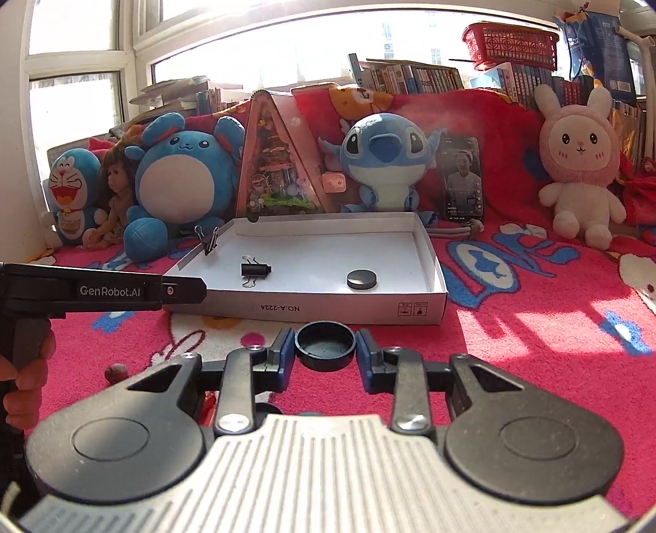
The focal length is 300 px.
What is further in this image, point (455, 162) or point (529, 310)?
point (455, 162)

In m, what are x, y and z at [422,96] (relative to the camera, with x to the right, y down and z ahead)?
(0.190, -0.317, 0.509)

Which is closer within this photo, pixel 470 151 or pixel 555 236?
pixel 555 236

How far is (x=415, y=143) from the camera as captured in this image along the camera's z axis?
430 mm

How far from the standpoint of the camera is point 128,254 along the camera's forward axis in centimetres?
43.0

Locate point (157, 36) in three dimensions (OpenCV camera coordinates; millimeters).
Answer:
(-537, -726, 679)

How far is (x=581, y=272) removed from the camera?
298mm

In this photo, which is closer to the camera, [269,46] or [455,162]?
[455,162]

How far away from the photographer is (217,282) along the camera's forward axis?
36.3 cm

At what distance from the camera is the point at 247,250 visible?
17.62 inches

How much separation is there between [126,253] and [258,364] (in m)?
0.452

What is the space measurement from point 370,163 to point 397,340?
28.6 cm

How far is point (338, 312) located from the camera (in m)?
0.274

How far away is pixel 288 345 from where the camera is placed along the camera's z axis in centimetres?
11.7

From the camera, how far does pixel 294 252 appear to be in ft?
1.407

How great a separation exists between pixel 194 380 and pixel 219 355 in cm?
19.0

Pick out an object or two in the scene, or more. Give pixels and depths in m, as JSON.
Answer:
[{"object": "black round disc", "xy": [362, 280], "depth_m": 0.336}, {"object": "shallow white box", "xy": [435, 263], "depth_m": 0.312}, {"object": "black round cap", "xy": [325, 345], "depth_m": 0.130}, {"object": "phone", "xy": [463, 176], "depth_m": 0.494}, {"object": "red basket", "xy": [509, 41], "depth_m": 0.412}, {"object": "black binder clip", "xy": [255, 271], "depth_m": 0.365}]

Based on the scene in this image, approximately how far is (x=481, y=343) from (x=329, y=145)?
421 millimetres
